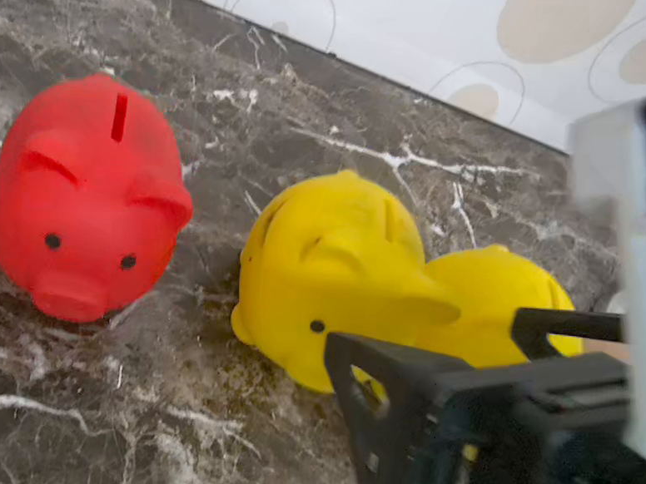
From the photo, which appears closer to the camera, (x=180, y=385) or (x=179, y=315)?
(x=180, y=385)

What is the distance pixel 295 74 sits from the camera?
0.524 metres

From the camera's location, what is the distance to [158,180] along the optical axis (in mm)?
242

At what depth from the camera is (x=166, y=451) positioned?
0.297 meters

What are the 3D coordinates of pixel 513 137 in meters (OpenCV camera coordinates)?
(0.176, -0.097, 0.666)

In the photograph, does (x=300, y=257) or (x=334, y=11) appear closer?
(x=300, y=257)

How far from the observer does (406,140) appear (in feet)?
1.854

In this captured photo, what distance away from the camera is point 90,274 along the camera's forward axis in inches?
9.51

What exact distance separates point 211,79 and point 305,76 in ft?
0.328

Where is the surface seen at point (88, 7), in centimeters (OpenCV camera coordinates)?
(-18.4, -17.9, 42.2)

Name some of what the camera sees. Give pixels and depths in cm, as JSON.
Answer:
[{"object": "yellow pig", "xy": [324, 269], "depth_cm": 29.6}, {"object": "red pig", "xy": [87, 199], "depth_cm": 23.0}]

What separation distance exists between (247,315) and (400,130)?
29.3 cm

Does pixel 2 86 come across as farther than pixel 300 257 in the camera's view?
Yes

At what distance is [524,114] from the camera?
704 mm

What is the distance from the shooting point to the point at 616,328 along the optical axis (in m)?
0.275

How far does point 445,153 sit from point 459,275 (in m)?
0.237

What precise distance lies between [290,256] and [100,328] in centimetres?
11.6

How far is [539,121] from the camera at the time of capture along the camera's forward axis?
71.1 cm
